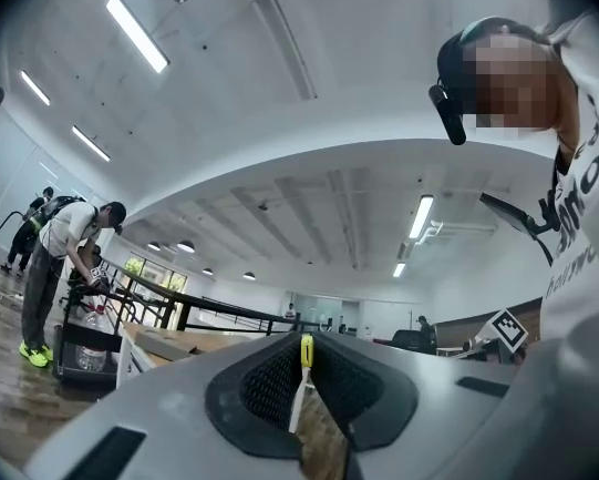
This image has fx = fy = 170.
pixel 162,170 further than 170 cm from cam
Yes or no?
yes
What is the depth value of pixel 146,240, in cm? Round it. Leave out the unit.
550
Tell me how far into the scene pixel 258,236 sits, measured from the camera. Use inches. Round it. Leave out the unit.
240
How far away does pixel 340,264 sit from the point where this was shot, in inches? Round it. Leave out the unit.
255
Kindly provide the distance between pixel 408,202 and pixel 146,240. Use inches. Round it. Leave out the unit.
348
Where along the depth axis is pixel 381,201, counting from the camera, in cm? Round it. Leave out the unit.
318
